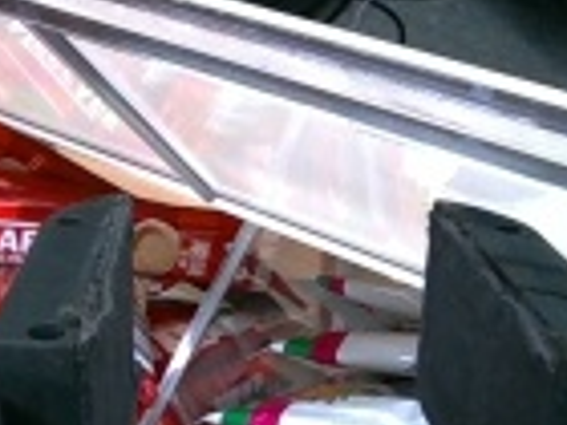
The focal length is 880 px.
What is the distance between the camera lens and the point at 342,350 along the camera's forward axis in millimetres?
197

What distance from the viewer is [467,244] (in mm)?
98

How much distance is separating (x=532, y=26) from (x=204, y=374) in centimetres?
179.0

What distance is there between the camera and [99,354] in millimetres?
78

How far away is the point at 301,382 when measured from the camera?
197 mm

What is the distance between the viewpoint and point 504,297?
8.8 centimetres

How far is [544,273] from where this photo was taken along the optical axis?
9.0 cm

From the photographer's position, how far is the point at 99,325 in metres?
0.078

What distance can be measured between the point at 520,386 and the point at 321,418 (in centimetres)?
10.0

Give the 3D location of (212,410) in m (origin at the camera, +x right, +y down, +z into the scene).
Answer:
(-0.016, 0.044, 0.194)

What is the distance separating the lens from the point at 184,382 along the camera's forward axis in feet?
0.640

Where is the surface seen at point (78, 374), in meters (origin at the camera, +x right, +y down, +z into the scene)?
(-0.017, 0.014, 0.072)
